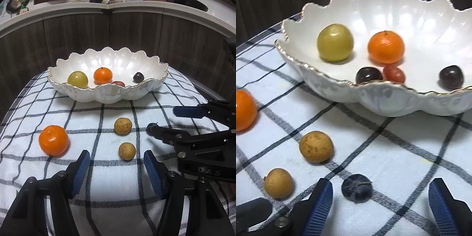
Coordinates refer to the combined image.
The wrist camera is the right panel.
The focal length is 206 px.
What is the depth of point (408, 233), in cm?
12.5
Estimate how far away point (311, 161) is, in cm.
15.4
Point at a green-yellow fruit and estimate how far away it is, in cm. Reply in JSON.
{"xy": [334, 42], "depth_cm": 22.3}
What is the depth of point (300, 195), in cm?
14.2
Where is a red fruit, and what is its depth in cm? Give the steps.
Position in the image: (394, 73)
Edge pixels: (383, 70), (405, 77)
Apparent size = √((405 - 383)² + (77 - 70)²) = 23 px
Physical size ≈ 2.5 cm
Distance = focal length × physical size / apparent size = 206 × 2.5 / 23 = 22.4 cm
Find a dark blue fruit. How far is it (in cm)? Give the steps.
Position in the image: (357, 187)
Edge pixels: (343, 181), (371, 195)
Apparent size = √((371 - 343)² + (195 - 181)²) = 31 px
Physical size ≈ 2.2 cm
Distance = focal length × physical size / apparent size = 206 × 2.2 / 31 = 14.6 cm
